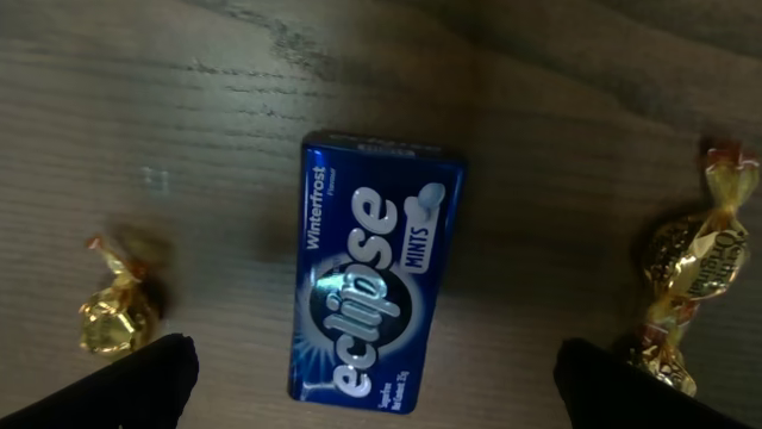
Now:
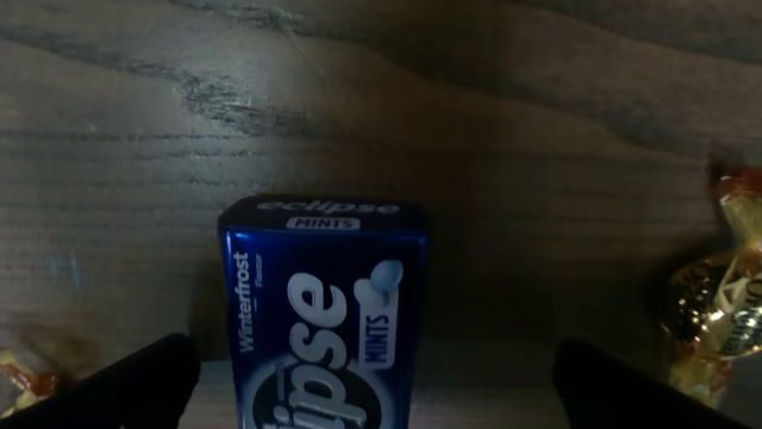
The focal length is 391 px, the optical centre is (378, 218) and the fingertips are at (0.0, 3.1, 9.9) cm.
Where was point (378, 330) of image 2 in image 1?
[418, 240]
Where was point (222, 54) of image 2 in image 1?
[308, 7]
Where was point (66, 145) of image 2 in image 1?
[173, 74]
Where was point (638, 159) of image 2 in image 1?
[641, 129]
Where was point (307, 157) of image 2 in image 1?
[368, 103]
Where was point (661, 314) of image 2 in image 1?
[645, 261]
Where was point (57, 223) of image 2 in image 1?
[156, 139]
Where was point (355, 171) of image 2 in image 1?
[406, 117]
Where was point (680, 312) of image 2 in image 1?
[660, 258]
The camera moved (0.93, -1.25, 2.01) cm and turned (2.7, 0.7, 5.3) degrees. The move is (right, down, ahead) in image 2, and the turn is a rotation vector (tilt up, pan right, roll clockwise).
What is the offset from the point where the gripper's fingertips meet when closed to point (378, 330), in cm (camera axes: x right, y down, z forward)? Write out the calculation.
Match in image 1: (418, 240)
Lens distortion: small
Without the rotation = (418, 240) rotated by (-2.7, -0.7, -5.3) degrees = (416, 255)
Disparity in y = 255 - 330 = -75 px
Pixels from centre = 255 - 218 = 37 px
Depth = (focal length * move down - pixels from centre * move ahead) / disparity = (391 * (-1.25) - 37 * 2.01) / (-75) = (-488.75 - 74.37) / (-75) = -563.12 / (-75) = 7.5 cm
Right of the camera = (x - centre x) * depth / focal length = (378 - 378) * 7.5 / 391 = 0.0 cm
Down from the camera = (y - centre y) * depth / focal length = (330 - 218) * 7.5 / 391 = 2.1 cm
From the fingertips = (right, down, depth) - fingertips = (0.0, 2.1, 7.5) - (0.0, 3.1, 9.9) = (0.0, -1.0, -2.4) cm
If I closed now, would that point be between the fingertips? no
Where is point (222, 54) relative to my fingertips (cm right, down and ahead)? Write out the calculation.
Match in image 1: (308, 7)
Lens distortion: small
Without the rotation = (308, 7) rotated by (-2.7, -0.7, -5.3) degrees = (287, 37)
Disparity in x = 287 - 222 = 65 px
Pixels from centre = 287 - 378 = -91 px
Depth = (focal length * move right - pixels from centre * move ahead) / disparity = (391 * 0.93 - (-91) * 2.01) / 65 = (363.63 - (-182.91)) / 65 = 546.54 / 65 = 8.4 cm
Right of the camera = (x - centre x) * depth / focal length = (222 - 378) * 8.4 / 391 = -3.4 cm
Down from the camera = (y - centre y) * depth / focal length = (54 - 218) * 8.4 / 391 = -3.5 cm
From the fingertips = (right, down, depth) - fingertips = (-3.4, -3.5, 8.4) - (0.0, 3.1, 9.9) = (-3.4, -6.6, -1.5) cm
If I closed now, would that point be between the fingertips? no
